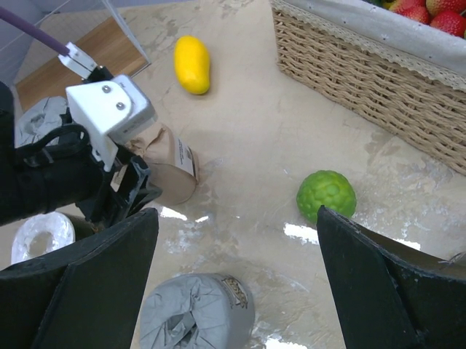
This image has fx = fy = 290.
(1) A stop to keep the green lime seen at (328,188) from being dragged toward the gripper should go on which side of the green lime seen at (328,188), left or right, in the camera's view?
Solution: Left
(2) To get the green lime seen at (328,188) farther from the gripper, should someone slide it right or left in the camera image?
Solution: Right
